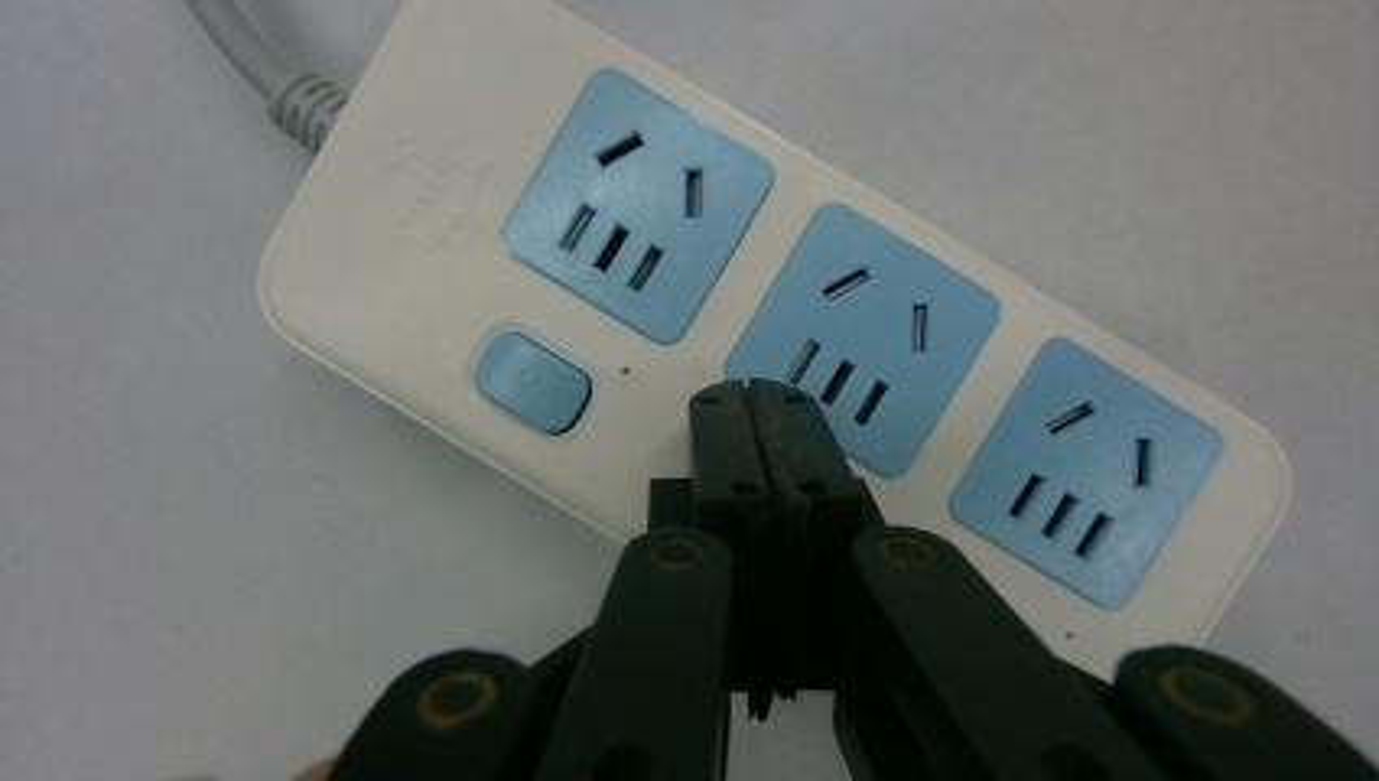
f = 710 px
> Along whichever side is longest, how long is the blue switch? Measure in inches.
0.7 in
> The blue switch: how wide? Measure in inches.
0.5 in
